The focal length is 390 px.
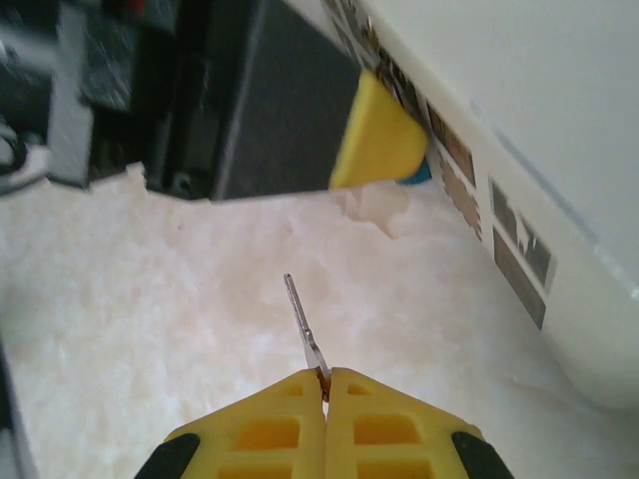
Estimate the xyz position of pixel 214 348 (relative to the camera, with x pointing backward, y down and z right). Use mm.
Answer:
(-230, 62, -62)

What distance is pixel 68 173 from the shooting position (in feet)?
0.313

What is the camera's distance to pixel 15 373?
33.1 cm

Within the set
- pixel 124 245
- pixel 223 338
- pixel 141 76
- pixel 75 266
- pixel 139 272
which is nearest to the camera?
pixel 141 76

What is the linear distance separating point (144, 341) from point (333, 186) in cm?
20.8

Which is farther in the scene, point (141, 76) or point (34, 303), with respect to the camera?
point (34, 303)

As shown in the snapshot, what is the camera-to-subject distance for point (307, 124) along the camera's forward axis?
111mm

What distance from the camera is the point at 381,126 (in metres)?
0.119

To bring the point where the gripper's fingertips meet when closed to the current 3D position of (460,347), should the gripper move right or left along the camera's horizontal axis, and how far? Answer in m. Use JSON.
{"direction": "right", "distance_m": 0.058}

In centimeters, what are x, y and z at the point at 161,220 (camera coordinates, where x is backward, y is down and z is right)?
(-30.7, -1.9, -12.4)

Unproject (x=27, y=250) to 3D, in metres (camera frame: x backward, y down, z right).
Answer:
(-0.414, 0.008, -0.311)

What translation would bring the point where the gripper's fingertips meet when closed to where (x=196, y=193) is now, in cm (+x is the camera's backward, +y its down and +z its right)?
(-2.6, -5.1, -3.8)

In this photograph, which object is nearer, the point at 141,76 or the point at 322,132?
the point at 141,76

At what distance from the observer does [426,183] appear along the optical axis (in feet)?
0.657

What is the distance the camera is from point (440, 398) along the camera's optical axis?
0.159 meters

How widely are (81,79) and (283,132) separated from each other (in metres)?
0.050

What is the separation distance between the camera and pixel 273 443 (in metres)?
0.072

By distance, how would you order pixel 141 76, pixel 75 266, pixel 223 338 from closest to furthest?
pixel 141 76, pixel 223 338, pixel 75 266

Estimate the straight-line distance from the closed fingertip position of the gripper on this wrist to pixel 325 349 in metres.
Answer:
0.102

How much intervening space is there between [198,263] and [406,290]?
14.8 cm

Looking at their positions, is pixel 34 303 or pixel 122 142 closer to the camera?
pixel 122 142

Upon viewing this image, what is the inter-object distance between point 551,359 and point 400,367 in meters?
0.059

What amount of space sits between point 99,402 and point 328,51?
27.1 cm

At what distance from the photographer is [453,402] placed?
156 millimetres

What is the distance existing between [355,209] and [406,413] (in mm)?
154

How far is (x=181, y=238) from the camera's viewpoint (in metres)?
0.286

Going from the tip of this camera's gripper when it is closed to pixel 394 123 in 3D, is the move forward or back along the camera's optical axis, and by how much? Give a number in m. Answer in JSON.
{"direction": "forward", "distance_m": 0.029}
